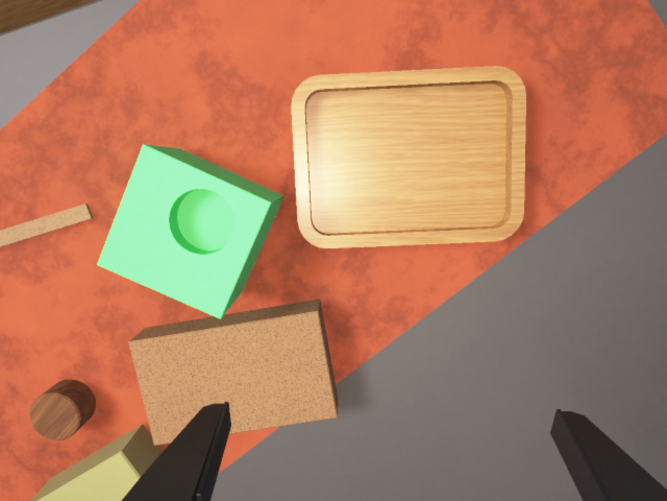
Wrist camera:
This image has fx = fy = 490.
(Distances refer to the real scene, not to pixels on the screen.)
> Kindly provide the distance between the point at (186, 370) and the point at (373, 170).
17.5 cm
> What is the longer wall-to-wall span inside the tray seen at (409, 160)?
12.5 cm
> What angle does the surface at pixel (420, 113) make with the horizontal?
0°
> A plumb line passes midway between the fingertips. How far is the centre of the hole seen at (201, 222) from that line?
8.8 cm
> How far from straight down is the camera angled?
10°
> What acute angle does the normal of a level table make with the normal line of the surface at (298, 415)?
0°
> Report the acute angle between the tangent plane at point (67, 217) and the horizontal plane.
0°
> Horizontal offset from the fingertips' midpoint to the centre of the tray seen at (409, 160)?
6.2 cm
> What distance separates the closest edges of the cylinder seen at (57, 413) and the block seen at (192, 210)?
10.8 cm
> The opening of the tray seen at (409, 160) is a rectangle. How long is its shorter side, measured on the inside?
8.9 cm
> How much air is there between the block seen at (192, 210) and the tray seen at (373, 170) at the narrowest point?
1.0 cm
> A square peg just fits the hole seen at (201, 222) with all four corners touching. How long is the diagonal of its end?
3.6 cm
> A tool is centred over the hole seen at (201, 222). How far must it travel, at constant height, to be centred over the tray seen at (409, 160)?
12.2 cm
